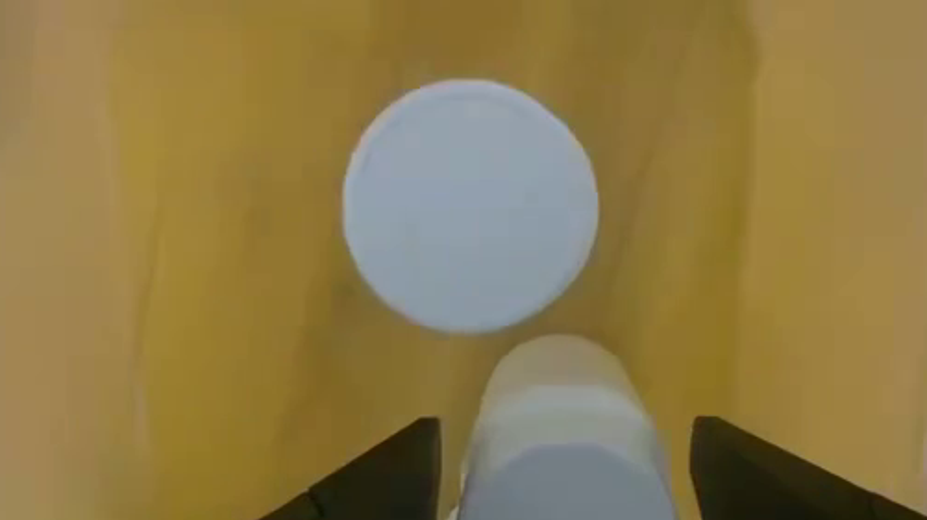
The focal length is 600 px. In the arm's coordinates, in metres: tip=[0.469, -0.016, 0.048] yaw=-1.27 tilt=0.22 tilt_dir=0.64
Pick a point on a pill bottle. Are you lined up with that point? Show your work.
Pill bottle: at (563, 504)
Spot straight below the gripper: (570, 437)
Error right in the picture ≈ -0.001 m
Error up in the picture ≈ -0.004 m
Picture right, in the arm's axes = (cos(yaw), sin(yaw)) = (cos(-1.27), sin(-1.27)) = (0.296, -0.955)
Picture up, in the arm's axes = (-sin(yaw), cos(yaw)) = (0.955, 0.296)
Move = error right · picture right + error up · picture up = -0.001 · (0.296, -0.955) + (-0.004) · (0.955, 0.296) = (-0.004, 0.000) m
Target = tip + move = (0.469, -0.016) + (-0.004, 0.000) = (0.465, -0.016) m
Distance to move = √((-0.004)² + 0.000²) = 0.004 m
Lined up (within 0.02 m)? 0.004 < 0.02, so yes
